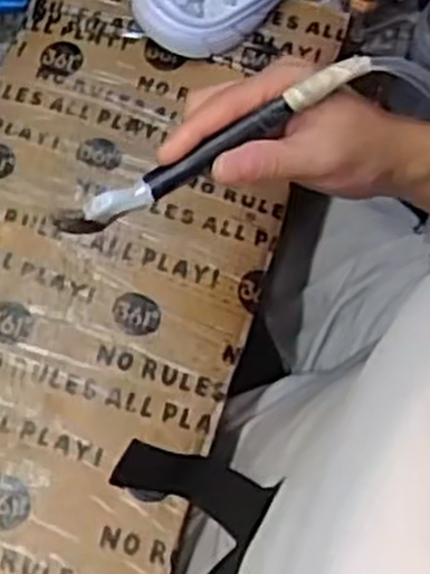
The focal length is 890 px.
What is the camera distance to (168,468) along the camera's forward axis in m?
0.592

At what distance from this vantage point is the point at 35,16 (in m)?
0.704

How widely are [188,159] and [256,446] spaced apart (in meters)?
0.221

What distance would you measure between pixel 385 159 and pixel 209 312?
0.646 ft

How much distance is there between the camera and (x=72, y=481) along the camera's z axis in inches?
23.00

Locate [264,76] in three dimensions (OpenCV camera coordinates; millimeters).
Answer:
(26, -110, 464)

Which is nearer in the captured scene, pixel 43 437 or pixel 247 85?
pixel 247 85

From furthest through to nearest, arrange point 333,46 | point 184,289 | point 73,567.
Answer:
point 333,46, point 184,289, point 73,567

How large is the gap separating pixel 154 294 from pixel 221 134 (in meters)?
0.197

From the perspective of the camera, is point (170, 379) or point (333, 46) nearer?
point (170, 379)

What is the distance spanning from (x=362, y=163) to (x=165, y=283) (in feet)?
0.671

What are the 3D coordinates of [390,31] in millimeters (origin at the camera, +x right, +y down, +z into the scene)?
(156, -226, 789)

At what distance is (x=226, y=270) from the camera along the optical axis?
643 mm

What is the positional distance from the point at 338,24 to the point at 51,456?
40.4 cm

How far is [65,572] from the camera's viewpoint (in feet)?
1.860

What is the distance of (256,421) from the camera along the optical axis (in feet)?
1.971

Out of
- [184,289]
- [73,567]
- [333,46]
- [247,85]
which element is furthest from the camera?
[333,46]

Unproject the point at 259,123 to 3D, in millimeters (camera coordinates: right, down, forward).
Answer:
(23, -85, 461)

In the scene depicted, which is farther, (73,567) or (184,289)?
(184,289)

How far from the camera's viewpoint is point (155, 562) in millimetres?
574

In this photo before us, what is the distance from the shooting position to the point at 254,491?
586mm

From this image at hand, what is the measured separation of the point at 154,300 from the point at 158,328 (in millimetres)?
20

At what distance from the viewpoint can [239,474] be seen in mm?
591
